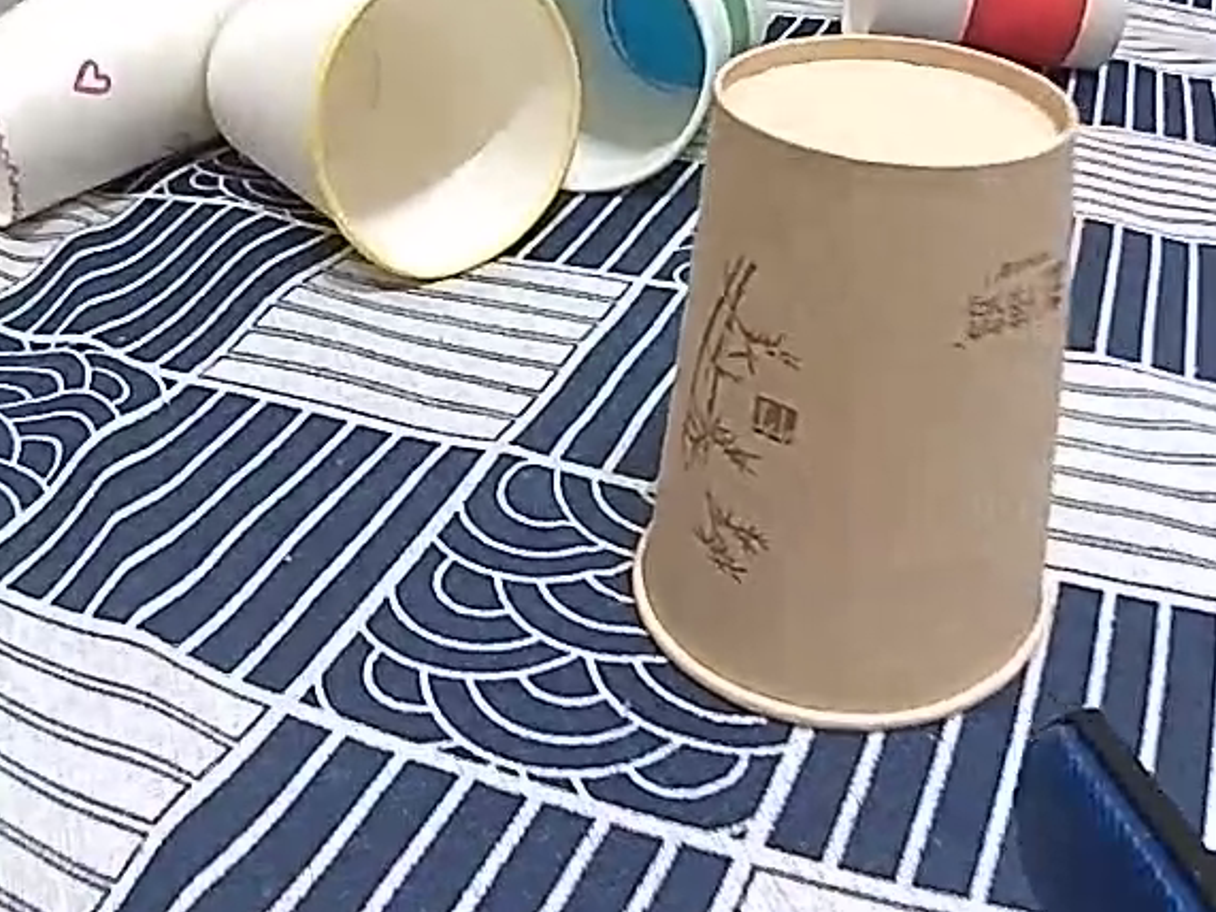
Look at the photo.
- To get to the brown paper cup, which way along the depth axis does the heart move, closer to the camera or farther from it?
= closer
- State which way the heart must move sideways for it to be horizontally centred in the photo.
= right
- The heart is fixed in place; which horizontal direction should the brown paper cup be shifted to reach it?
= left
